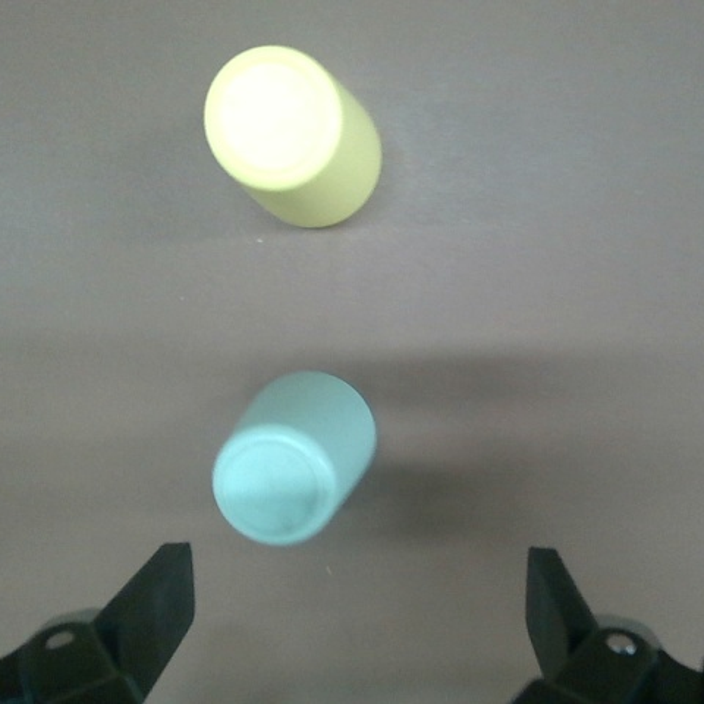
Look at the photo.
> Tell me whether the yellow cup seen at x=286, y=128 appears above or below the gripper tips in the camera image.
above
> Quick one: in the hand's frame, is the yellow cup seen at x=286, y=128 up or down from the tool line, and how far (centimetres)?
14.2 up
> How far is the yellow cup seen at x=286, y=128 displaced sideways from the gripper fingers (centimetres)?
3.5 to the left
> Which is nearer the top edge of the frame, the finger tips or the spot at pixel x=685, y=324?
the spot at pixel x=685, y=324
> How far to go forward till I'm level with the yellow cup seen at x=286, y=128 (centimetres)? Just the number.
8.0
